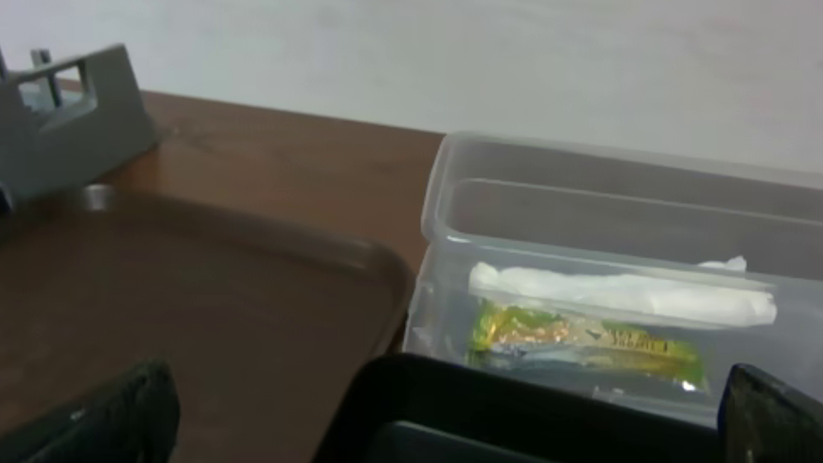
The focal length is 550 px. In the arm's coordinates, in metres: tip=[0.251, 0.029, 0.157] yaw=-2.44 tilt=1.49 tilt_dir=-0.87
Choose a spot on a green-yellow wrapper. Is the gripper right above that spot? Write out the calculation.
Green-yellow wrapper: pixel (526, 338)
Going straight down, the gripper lands: below the picture
Gap right in the picture ≈ 0.055 m
Gap up in the picture ≈ 0.178 m
Picture right, in the arm's axes = (cos(yaw), sin(yaw)) = (cos(-2.44), sin(-2.44)) = (-0.764, -0.645)
Picture up, in the arm's axes = (-sin(yaw), cos(yaw)) = (0.645, -0.764)
Move = gap right × picture right + gap up × picture up = 0.055 × (-0.764, -0.645) + 0.178 × (0.645, -0.764) = (0.073, -0.171) m
Target = tip + move = (0.251, 0.029) + (0.073, -0.171) = (0.324, -0.142) m
Distance to move = √(0.073² + (-0.171)²) = 0.186 m
Lined up (within 0.02 m)? 0.186 ≥ 0.02, so no
